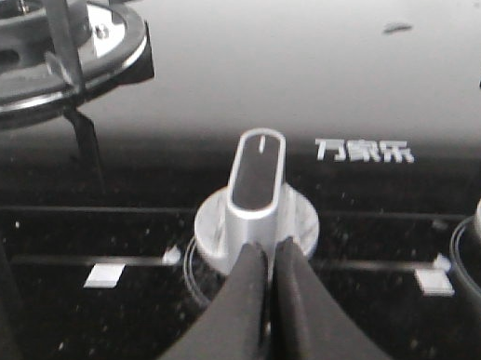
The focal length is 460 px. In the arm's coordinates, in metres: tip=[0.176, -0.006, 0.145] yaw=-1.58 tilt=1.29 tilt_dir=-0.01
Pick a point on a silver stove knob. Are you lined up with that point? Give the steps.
Silver stove knob: at (259, 210)
Where the gripper would land if lowered vertically: (267, 357)
Error right in the image ≈ -0.003 m
Error up in the image ≈ 0.019 m
Image right, in the arm's axes = (cos(yaw), sin(yaw)) = (cos(-1.58), sin(-1.58)) = (-0.009, -1.000)
Image up, in the arm's axes = (-sin(yaw), cos(yaw)) = (1.000, -0.009)
Move = error right × image right + error up × image up = -0.003 × (-0.009, -1.000) + 0.019 × (1.000, -0.009) = (0.019, 0.003) m
Goal = tip + move = (0.176, -0.006) + (0.019, 0.003) = (0.195, -0.003) m
Length of the move = √(0.019² + 0.003²) = 0.019 m
Lined up (within 0.02 m)? 0.019 < 0.02, so yes
